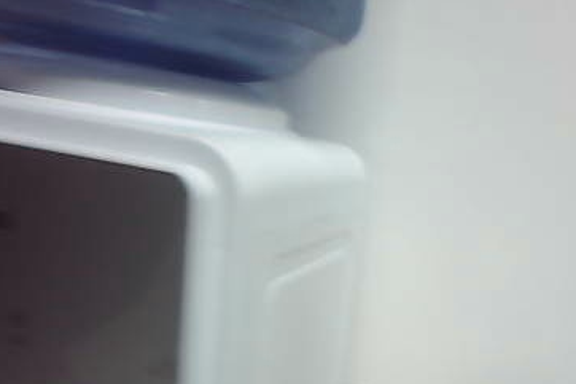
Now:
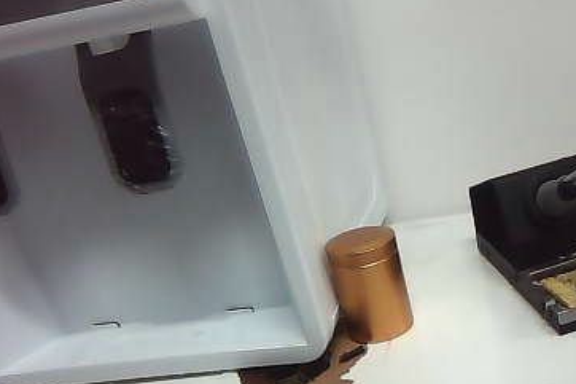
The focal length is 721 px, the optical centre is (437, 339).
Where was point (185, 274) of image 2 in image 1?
out of view
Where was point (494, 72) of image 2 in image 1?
out of view
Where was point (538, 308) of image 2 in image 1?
out of view
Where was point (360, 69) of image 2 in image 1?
out of view
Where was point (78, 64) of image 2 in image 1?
out of view
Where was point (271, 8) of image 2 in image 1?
out of view
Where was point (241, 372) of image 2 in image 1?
out of view
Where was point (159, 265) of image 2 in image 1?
out of view
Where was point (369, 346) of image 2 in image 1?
out of view
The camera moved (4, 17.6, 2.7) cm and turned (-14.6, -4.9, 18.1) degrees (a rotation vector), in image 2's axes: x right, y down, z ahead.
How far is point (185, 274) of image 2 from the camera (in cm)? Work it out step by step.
Match in image 1: out of view, so can't triangulate
Estimated depth ≈ 48.4 cm
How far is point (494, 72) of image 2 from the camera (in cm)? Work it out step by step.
Match in image 1: out of view, so can't triangulate
Estimated depth ≈ 59.1 cm
